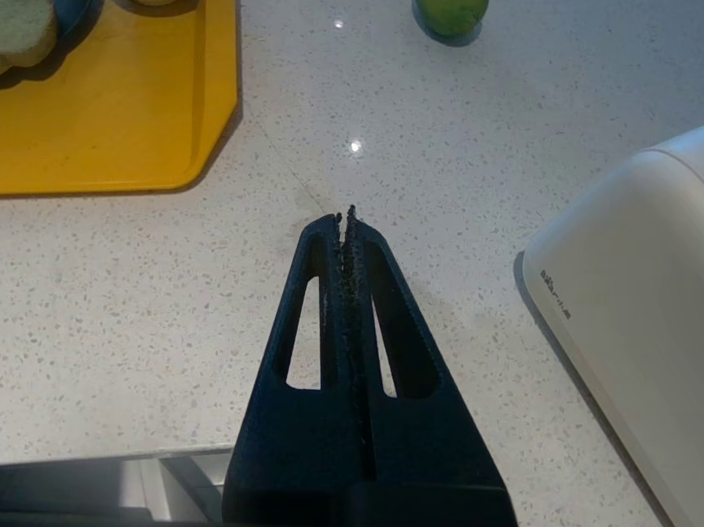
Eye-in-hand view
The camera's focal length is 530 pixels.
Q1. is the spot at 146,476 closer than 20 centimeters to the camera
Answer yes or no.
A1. no

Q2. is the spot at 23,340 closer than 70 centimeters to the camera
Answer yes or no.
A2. yes

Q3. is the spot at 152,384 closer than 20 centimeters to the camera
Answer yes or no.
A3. no

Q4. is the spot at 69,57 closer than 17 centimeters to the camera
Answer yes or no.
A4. no

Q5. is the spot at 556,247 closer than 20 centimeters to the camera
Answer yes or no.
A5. no

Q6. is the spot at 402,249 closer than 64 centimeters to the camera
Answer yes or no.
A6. yes

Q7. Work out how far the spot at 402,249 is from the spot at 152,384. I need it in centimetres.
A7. 20.6 centimeters

